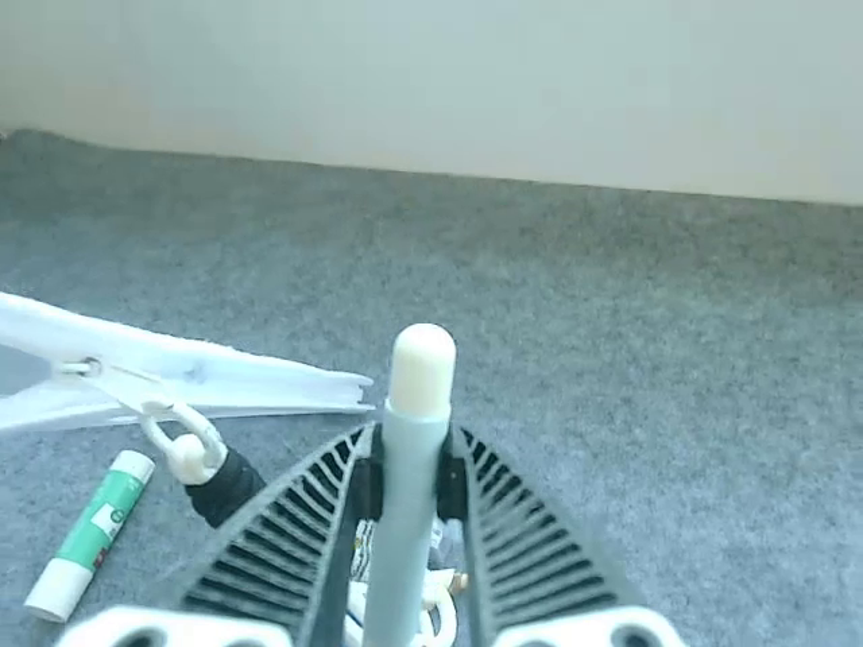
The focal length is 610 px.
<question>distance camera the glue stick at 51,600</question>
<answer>Depth: 27 centimeters.</answer>
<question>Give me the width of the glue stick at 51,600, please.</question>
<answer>2 centimeters or so.</answer>
